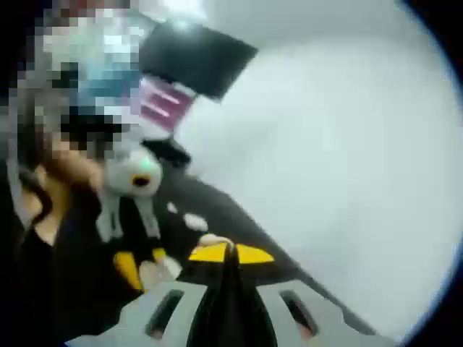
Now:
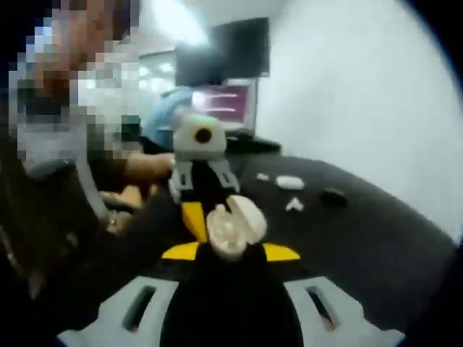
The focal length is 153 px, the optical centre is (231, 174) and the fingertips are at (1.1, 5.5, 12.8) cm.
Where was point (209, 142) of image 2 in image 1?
[144, 186]
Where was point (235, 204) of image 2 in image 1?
[165, 267]
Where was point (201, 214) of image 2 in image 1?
[134, 265]
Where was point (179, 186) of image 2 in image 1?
[110, 232]
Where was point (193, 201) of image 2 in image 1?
[125, 251]
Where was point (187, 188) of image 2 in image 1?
[117, 234]
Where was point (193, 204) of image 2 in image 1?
[125, 254]
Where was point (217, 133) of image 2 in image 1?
[154, 180]
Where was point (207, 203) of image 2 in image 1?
[136, 254]
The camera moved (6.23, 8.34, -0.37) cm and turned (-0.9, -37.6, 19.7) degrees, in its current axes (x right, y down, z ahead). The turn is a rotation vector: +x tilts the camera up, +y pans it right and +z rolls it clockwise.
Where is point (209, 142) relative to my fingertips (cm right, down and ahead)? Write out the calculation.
Same point in image 1: (144, 186)
Lens distortion: too large to triangulate
Depth: about 21.2 cm
Right of the camera: about -3.1 cm
Down from the camera: about -4.6 cm
Offset = (right, down, depth) - fingertips = (-3.1, -4.6, 21.2) - (1.1, 5.5, 12.8) = (-4.2, -10.1, 8.4) cm
Between the fingers? no
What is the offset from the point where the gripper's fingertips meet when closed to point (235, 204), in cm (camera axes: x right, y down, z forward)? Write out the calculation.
Same point in image 1: (165, 267)
Lens distortion: too large to triangulate
Depth: about 14.6 cm
Right of the camera = (x - centre x) * depth / focal length = (235 - 231) * 14.6 / 153 = 0.4 cm
Down from the camera = (y - centre y) * depth / focal length = (204 - 174) * 14.6 / 153 = 2.9 cm
Offset = (right, down, depth) - fingertips = (0.4, 2.9, 14.6) - (1.1, 5.5, 12.8) = (-0.7, -2.6, 1.8) cm
Between the fingers? no
